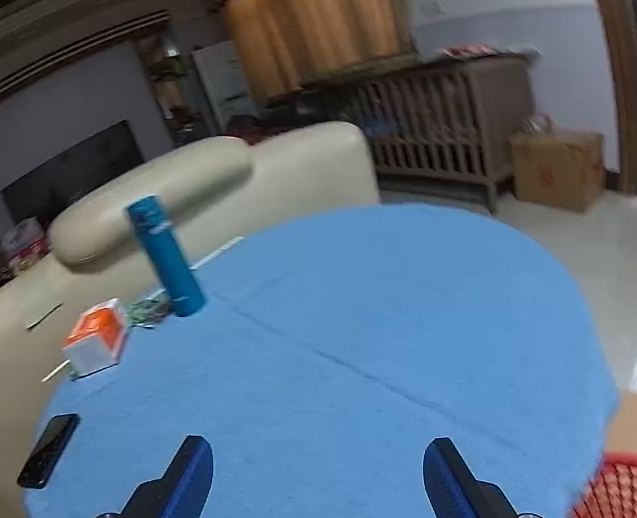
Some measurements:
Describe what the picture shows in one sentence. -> A round table with a blue cover holds a teal bottle, a small orange and white box and a black phone, with a cream leather sofa and a slatted wooden crib behind it.
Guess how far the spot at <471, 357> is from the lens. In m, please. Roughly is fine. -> Around 0.41 m
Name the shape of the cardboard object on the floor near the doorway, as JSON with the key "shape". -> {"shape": "box-shaped"}
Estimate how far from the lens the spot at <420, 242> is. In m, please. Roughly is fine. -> Around 0.68 m
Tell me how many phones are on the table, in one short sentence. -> There is one phone on the table.
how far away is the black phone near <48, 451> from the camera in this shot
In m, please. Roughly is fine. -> Around 0.45 m
